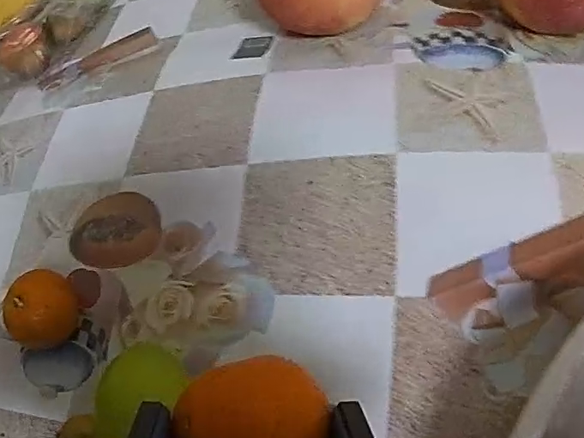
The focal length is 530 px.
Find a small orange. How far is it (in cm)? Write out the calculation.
Pixel: (39, 309)
Endpoints: (40, 269), (40, 348)
Size in the image = 348 − 269 = 79 px
True size ≈ 3.5 cm
Depth = focal length × true size / size in the image = 530 × 3.5 / 79 = 23.5 cm
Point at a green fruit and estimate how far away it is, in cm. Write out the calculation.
Pixel: (144, 372)
Endpoints: (95, 422), (176, 357)
Size in the image = √((176 − 95)² + (422 − 357)²) = 104 px
True size ≈ 3.8 cm
Depth = focal length × true size / size in the image = 530 × 3.8 / 104 = 19.4 cm
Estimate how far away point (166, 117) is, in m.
0.274
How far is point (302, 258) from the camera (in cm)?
21.3
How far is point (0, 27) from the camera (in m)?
0.310
